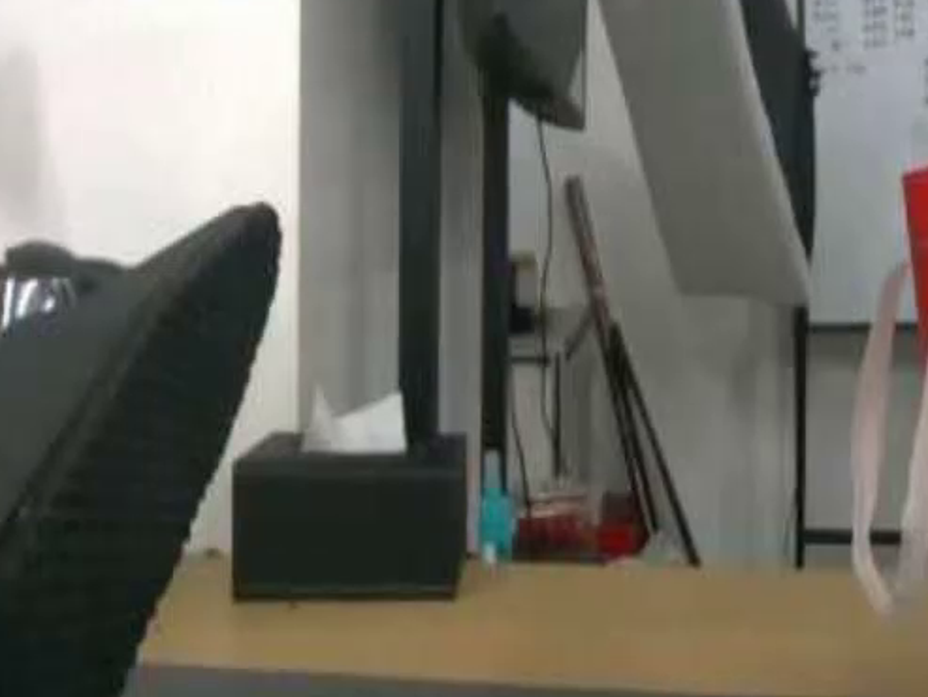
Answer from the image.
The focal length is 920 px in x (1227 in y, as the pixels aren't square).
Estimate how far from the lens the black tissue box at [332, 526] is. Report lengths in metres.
approximately 0.817 m

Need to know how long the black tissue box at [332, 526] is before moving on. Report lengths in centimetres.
approximately 20.8 cm

